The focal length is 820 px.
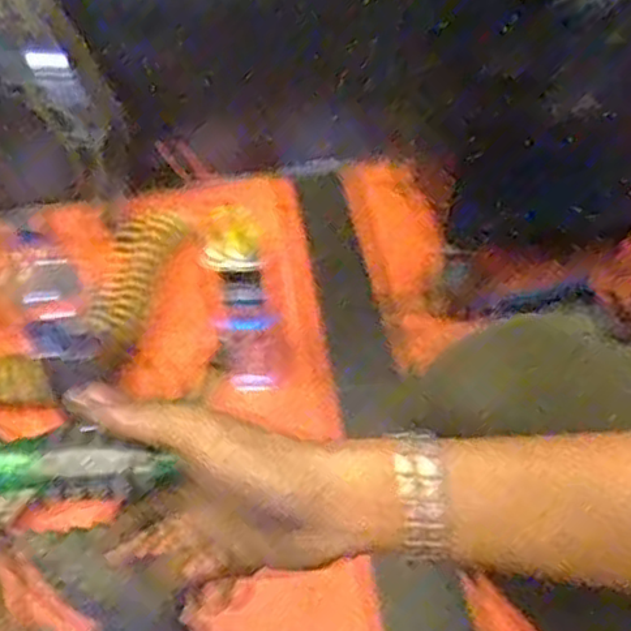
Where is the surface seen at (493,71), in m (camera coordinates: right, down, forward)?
(0.187, -0.261, 0.932)

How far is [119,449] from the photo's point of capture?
0.370m

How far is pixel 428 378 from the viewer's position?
97.3 cm

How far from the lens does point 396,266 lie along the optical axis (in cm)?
104.6

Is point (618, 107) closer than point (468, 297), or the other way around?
point (618, 107)

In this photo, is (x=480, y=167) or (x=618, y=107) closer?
(x=618, y=107)

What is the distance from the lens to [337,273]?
108.9 cm

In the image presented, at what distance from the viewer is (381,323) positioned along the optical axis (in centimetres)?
103.9

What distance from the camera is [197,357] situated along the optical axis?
933mm

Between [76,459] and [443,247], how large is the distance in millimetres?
707

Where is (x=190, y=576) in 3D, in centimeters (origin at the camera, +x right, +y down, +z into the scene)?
(-5.6, 11.7, 35.8)

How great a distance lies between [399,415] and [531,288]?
0.204 m

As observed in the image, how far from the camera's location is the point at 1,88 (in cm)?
95.2

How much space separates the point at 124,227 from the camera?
3.410 feet

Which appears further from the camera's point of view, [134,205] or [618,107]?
[134,205]

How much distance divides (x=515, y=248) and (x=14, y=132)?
2.030 feet

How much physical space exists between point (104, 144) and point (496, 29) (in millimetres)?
475

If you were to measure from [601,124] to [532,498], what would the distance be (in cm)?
66.4

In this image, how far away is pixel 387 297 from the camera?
1.046 m

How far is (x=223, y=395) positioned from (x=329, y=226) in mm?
306

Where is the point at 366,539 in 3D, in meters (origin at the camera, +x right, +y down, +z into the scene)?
(0.022, 0.099, 0.362)
